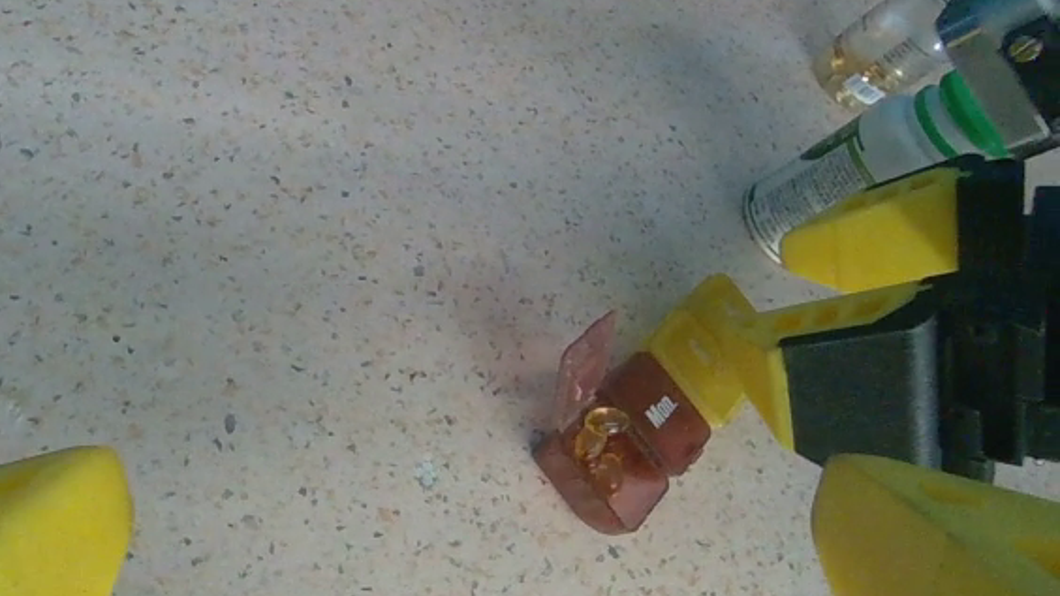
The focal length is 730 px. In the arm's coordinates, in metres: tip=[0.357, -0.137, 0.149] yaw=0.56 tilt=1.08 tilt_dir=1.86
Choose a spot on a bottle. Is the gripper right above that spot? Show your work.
Bottle: at (891, 49)
Spot straight below the gripper: (246, 581)
Gap right in the image ~ 0.307 m
Gap up in the image ~ 0.283 m
Image right, in the arm's axes = (cos(yaw), sin(yaw)) = (cos(0.56), sin(0.56)) = (0.847, 0.531)
Image up, in the arm's axes = (-sin(yaw), cos(yaw)) = (-0.531, 0.847)
Move = gap right * image right + gap up * image up = 0.307 * (0.847, 0.531) + 0.283 * (-0.531, 0.847) = (0.110, 0.403) m
Target = tip + move = (0.357, -0.137) + (0.110, 0.403) = (0.467, 0.266) m
Distance to move = sqrt(0.110**2 + 0.403**2) = 0.418 m
Lined up (within 0.02 m)? 0.418 >= 0.02, so no
